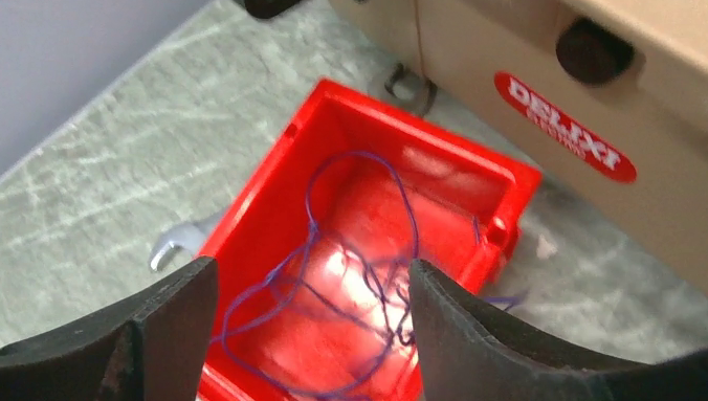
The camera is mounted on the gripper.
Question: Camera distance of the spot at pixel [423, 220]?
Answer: Approximately 28.0 cm.

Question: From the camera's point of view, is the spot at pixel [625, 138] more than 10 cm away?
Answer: Yes

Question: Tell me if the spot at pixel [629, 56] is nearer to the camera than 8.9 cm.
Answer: No

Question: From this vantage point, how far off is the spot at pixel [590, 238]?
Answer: Roughly 25.9 cm from the viewpoint.

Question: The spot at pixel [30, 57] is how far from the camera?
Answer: About 35.8 cm.

